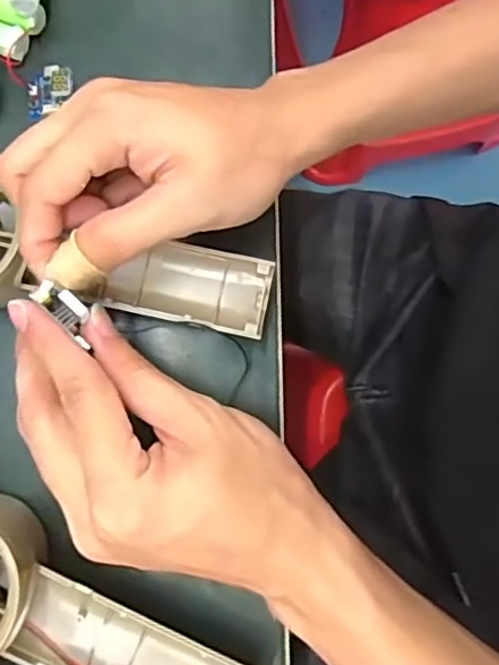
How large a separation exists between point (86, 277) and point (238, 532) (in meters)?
0.10

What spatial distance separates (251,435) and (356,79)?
156mm

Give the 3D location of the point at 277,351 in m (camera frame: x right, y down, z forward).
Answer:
(0.013, 0.007, 0.312)

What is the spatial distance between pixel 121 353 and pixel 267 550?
0.286 ft

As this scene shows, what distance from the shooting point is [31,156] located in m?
0.24

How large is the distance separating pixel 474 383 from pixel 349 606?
0.21m

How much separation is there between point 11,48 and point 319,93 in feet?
0.52

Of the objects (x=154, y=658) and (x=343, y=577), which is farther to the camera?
(x=154, y=658)

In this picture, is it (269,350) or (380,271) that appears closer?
(269,350)

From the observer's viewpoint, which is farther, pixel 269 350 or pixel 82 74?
pixel 82 74

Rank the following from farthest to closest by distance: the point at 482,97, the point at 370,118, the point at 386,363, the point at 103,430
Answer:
1. the point at 386,363
2. the point at 482,97
3. the point at 370,118
4. the point at 103,430

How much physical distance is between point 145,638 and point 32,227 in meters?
0.17

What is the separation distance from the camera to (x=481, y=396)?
0.41 meters

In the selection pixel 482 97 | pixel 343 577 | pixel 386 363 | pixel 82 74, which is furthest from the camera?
pixel 386 363

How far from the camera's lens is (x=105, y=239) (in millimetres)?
229

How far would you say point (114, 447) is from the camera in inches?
8.81

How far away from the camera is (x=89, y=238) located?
230 mm

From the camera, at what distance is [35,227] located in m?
0.23

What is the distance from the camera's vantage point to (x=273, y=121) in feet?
0.83

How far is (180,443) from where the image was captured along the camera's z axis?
0.24 meters

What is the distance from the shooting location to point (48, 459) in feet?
0.77

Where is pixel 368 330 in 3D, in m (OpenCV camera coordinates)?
(0.090, -0.004, 0.505)

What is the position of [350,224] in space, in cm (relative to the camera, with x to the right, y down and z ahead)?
(8.0, -8.7, 51.2)
